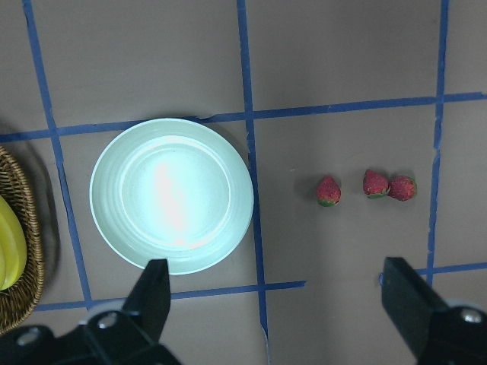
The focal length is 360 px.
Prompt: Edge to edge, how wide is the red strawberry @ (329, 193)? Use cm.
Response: about 2.9 cm

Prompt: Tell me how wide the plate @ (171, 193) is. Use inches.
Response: about 7.7 in

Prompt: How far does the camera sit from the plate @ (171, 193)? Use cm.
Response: about 44.9 cm

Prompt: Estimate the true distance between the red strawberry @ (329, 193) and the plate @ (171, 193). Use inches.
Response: about 7.7 in

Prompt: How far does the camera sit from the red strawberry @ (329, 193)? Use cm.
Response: about 43.6 cm

